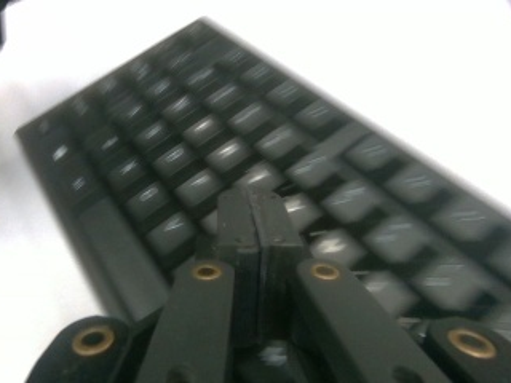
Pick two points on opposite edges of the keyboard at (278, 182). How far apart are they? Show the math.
Physical size ≈ 19.4 cm
Endpoints: (27, 153), (494, 208)
Size in pixels = √((494 - 27)² + (208 - 153)²) = 470 px
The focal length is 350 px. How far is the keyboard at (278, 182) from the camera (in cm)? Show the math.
Distance from the camera = focal length × physical size / size in pixels = 350 × 19.4 / 470 = 14.4 cm
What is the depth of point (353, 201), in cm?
12.0
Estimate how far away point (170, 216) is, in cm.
13.3
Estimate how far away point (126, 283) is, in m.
0.124
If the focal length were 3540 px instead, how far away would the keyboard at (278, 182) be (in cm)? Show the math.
Distance from the camera = focal length × physical size / size in pixels = 3540 × 19.4 / 470 = 146.1 cm
